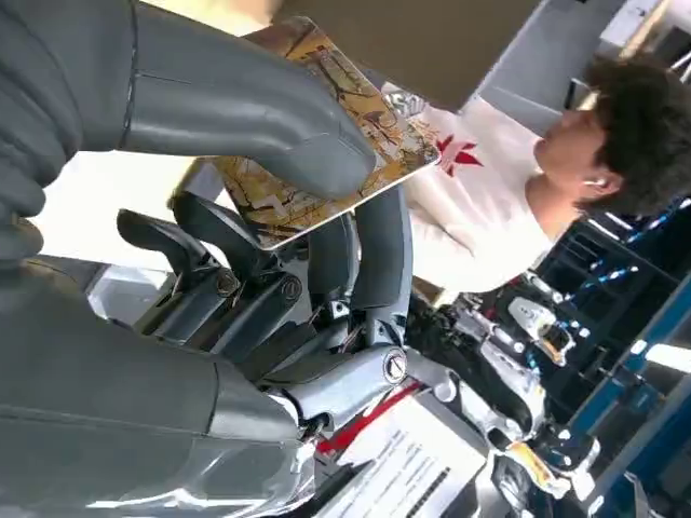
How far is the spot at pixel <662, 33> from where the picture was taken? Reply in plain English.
Maybe 255 cm.
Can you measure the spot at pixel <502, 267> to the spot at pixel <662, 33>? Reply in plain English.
Approximately 258 cm.
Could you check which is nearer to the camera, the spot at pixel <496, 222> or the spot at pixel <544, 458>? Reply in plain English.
The spot at pixel <496, 222> is nearer.
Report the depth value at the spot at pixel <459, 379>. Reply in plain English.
About 186 cm from the camera.
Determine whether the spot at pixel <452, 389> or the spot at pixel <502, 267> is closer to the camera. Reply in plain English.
The spot at pixel <502, 267> is closest.
